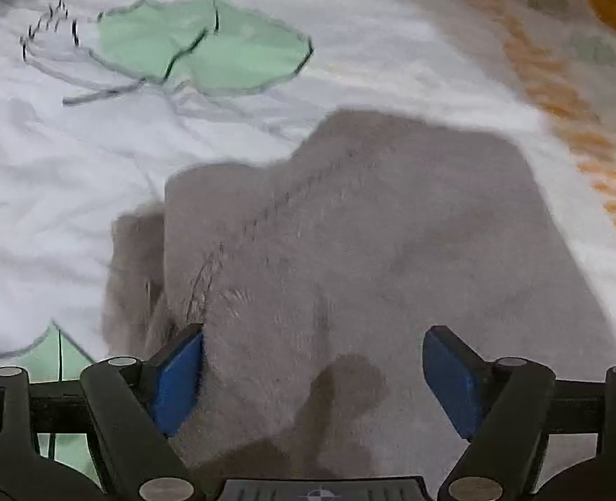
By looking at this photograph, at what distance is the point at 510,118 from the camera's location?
0.49 meters

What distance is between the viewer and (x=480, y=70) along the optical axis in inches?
22.65

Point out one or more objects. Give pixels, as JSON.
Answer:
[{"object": "grey garment", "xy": [382, 240]}]

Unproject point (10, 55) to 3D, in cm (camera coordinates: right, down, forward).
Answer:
(-24.6, -15.6, 35.7)

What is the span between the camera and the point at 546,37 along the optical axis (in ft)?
2.52

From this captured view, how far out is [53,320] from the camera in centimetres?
20.8

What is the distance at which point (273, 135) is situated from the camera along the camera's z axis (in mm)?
365

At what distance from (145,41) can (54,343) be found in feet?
1.07

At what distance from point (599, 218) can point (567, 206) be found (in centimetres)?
3.2

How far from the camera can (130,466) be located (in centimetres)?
6.5

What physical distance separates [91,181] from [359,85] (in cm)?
27.5

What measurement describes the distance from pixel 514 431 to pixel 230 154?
0.29 metres

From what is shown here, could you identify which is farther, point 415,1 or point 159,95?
point 415,1

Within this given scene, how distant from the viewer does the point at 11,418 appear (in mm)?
73

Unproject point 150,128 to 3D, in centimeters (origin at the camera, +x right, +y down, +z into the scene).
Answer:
(-10.7, -8.2, 33.6)

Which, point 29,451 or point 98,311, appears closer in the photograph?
point 29,451

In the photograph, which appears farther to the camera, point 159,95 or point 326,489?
point 159,95

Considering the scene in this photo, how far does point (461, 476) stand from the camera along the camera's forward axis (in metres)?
0.06
